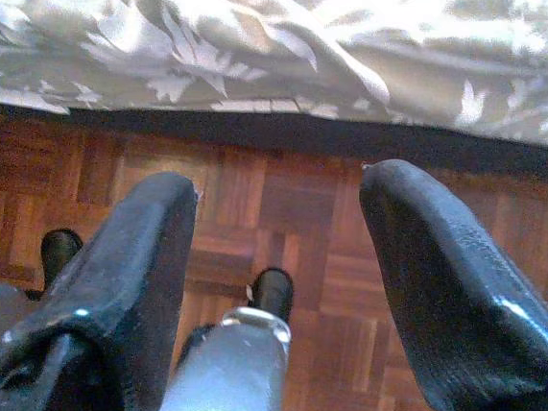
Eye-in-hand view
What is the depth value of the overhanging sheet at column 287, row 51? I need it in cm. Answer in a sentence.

The overhanging sheet at column 287, row 51 sits 31.4 centimetres from the camera.

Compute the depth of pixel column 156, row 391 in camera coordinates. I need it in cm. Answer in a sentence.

From the lens, pixel column 156, row 391 is about 6.9 centimetres away.

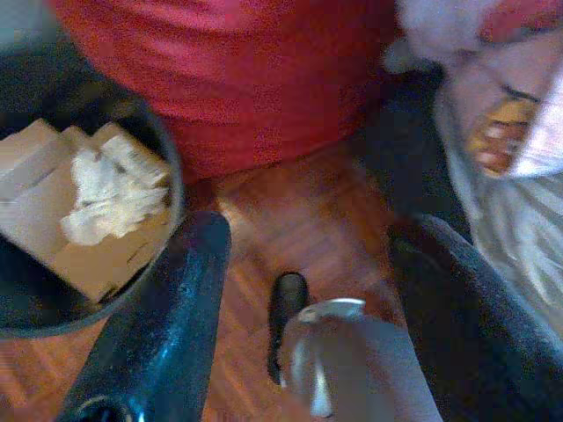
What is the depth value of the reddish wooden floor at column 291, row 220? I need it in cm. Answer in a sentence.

The reddish wooden floor at column 291, row 220 sits 67.8 centimetres from the camera.

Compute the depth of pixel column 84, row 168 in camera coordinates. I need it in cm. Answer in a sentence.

From the lens, pixel column 84, row 168 is about 51.9 centimetres away.

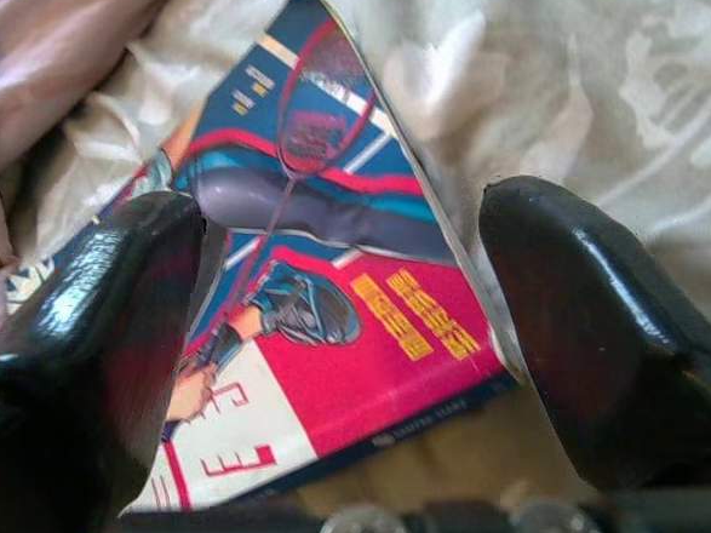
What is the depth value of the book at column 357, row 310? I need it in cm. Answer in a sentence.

The book at column 357, row 310 sits 12.2 centimetres from the camera.

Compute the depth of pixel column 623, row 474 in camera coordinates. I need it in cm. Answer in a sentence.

From the lens, pixel column 623, row 474 is about 6.5 centimetres away.

